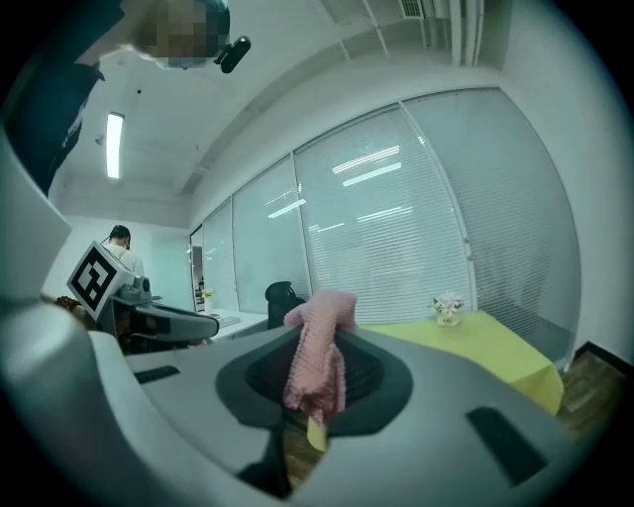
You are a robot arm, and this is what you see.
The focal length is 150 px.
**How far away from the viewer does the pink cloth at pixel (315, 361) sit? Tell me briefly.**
Around 0.07 m.

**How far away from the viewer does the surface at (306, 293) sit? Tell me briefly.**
Around 1.17 m.

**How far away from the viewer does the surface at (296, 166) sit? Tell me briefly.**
Around 1.31 m.

